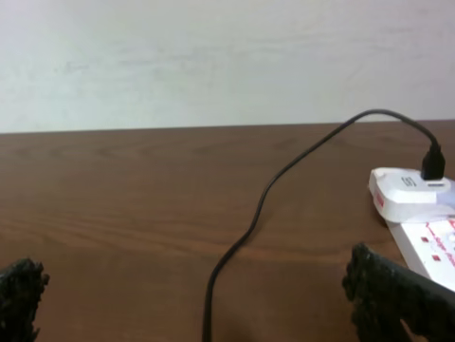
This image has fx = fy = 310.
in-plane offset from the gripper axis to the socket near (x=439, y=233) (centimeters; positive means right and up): [23.3, -9.9]
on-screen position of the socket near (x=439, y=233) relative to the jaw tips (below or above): above
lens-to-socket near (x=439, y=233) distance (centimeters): 28.1
